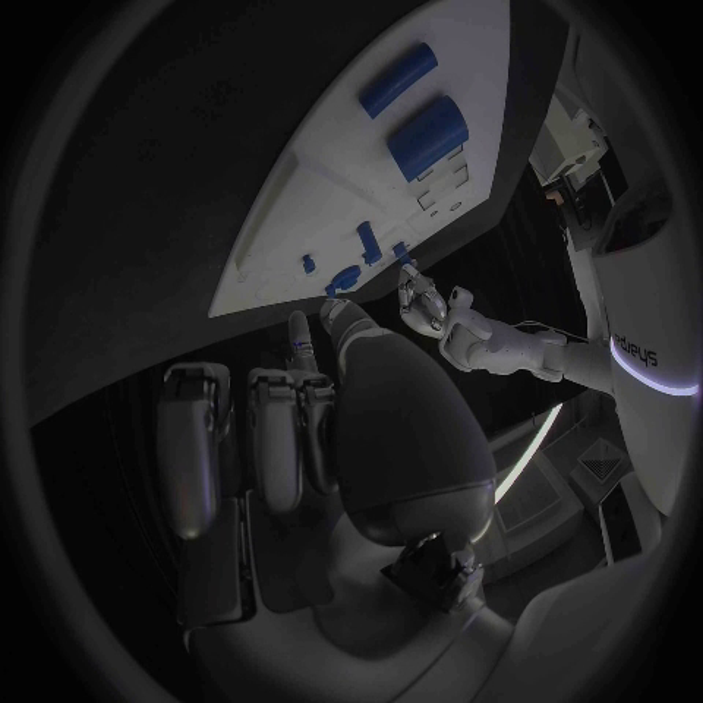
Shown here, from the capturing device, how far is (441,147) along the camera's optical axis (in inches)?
4.08

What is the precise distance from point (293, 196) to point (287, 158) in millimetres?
24

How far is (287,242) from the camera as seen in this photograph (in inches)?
6.69

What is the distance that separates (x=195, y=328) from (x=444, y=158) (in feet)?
1.162

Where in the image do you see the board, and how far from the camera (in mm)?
(315, 192), 131 mm

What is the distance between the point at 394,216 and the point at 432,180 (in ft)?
0.261

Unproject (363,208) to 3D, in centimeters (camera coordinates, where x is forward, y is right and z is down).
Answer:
(18.1, 1.7, -11.6)

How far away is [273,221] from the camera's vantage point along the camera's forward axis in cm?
13.6

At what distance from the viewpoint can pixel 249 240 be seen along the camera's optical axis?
14.4 cm

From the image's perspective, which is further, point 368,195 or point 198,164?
point 368,195

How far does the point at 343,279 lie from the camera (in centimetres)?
35.5

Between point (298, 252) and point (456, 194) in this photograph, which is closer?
point (298, 252)

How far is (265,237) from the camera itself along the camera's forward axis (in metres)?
0.147

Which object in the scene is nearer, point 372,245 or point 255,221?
point 255,221

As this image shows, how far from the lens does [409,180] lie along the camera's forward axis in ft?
0.428

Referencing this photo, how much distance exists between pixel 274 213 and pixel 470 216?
1.522ft

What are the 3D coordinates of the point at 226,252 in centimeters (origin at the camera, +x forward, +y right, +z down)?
(16.2, -11.7, -7.6)

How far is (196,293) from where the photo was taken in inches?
7.18
